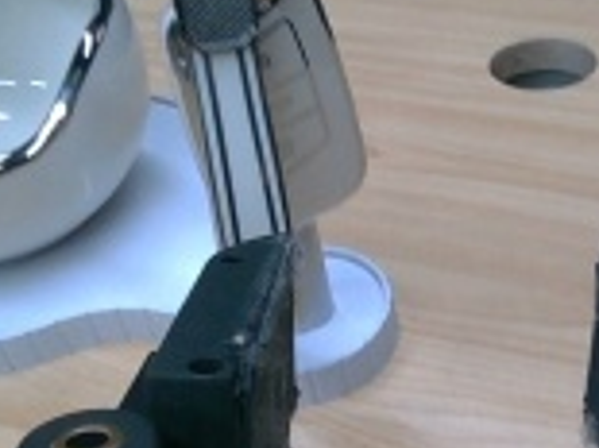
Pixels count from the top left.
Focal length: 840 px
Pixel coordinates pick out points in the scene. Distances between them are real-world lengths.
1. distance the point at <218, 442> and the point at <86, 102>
Looks like 0.224 meters.
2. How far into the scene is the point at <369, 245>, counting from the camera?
Close to 0.312 meters.
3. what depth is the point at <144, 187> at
About 0.346 meters from the camera.
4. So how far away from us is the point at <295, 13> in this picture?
Its depth is about 0.190 meters.
